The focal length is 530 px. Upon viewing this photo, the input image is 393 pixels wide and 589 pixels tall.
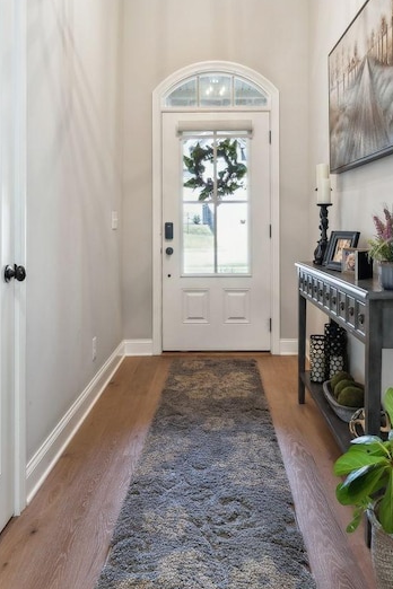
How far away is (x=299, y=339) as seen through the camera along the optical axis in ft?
10.3

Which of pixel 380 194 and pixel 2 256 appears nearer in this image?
pixel 2 256

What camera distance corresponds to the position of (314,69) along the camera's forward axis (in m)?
3.68

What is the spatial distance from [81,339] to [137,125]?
189 cm

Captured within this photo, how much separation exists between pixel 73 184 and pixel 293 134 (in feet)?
6.56

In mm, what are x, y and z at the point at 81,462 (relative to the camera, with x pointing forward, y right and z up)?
(2526, -515, -738)

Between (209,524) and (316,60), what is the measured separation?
3.08 meters

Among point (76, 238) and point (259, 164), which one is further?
point (259, 164)

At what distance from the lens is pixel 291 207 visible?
403 cm

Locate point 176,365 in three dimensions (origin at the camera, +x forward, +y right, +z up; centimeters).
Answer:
(397, -14, -49)

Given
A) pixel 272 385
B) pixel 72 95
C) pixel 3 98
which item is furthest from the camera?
pixel 272 385

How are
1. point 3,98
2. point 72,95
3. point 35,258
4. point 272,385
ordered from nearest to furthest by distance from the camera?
point 3,98 < point 35,258 < point 72,95 < point 272,385

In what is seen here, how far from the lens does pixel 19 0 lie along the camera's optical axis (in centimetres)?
188

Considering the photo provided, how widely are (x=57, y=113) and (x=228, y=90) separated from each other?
196 cm

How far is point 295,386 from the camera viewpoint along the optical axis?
139 inches

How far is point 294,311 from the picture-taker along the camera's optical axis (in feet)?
13.6

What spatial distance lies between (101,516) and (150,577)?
424mm

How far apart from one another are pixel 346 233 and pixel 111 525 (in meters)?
1.69

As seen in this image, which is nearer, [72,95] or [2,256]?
[2,256]

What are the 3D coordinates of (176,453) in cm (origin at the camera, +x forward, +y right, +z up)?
(256, -9, -71)

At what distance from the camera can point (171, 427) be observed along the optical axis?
9.41 feet

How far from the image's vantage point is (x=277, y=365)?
156 inches

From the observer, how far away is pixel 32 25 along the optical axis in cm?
204
